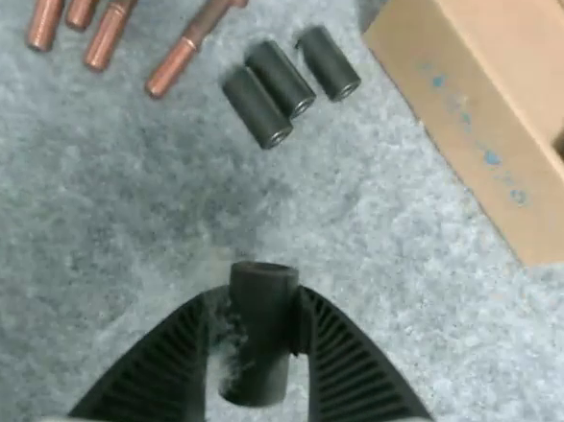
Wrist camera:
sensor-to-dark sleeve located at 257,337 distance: 11 centimeters
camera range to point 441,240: 22 centimeters
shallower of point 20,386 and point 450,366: point 20,386
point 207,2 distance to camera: 21 centimeters
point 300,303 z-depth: 12 centimeters
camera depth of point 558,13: 28 centimeters
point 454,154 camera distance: 23 centimeters
